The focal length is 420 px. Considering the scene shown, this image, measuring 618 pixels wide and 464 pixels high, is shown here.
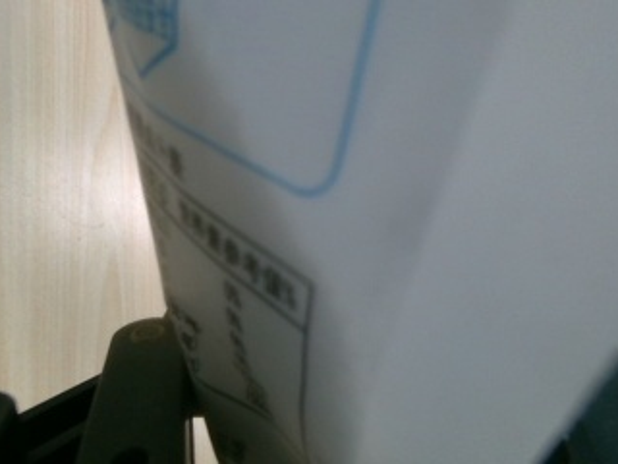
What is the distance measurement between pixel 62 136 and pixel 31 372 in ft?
0.316

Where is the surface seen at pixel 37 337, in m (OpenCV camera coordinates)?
(-0.108, 0.042, 0.162)

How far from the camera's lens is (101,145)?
0.654ft

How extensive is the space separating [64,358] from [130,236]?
0.072m

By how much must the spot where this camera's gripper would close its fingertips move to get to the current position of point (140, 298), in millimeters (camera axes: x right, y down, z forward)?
(-102, 30, 125)

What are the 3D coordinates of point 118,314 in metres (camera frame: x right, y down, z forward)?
(-0.101, 0.043, 0.217)

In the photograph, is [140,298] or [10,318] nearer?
[10,318]

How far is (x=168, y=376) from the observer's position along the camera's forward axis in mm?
68

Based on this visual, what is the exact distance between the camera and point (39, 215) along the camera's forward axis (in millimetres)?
161

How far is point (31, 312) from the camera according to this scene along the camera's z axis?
158 mm

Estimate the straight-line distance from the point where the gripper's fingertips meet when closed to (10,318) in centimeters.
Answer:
12.2

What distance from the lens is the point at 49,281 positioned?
16.7cm

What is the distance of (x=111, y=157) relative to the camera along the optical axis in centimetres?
20.6

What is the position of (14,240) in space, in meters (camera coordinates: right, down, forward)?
(-0.109, 0.003, 0.149)

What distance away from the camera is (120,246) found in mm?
217

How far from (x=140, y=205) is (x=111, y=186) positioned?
0.029 meters

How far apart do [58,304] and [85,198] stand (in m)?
0.049

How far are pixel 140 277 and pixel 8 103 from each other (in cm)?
11.7

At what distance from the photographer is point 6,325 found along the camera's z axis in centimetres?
14.6

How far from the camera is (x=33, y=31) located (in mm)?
156

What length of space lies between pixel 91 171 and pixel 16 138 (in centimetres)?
4.4
